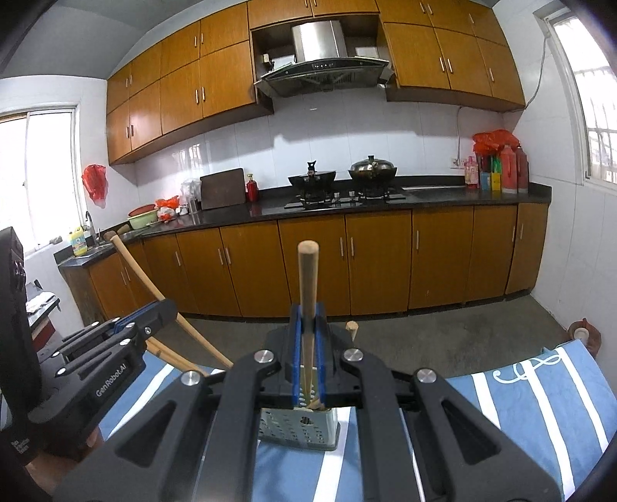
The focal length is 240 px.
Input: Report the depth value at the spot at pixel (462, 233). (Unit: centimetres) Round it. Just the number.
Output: 120
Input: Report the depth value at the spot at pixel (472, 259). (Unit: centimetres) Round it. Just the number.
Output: 124
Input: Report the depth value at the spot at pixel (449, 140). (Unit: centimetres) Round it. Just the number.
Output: 148
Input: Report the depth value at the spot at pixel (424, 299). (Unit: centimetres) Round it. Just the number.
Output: 139
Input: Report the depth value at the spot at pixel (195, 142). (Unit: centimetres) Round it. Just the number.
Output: 178
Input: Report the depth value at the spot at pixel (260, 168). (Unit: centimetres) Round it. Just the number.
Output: 179
